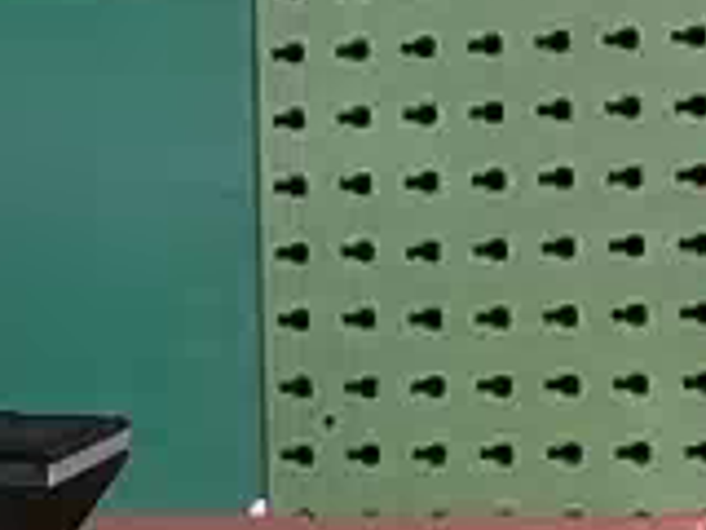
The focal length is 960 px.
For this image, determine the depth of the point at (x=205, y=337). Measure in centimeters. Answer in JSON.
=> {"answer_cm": 76.0}
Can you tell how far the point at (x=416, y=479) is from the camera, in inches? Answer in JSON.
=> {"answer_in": 28.5}
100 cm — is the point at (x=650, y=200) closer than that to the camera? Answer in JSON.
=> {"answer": true}
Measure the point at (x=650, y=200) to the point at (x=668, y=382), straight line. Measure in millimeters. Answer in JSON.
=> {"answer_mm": 132}
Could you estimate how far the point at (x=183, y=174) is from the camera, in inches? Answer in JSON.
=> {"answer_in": 29.8}
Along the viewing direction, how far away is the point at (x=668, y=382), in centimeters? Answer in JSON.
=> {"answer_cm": 67.0}
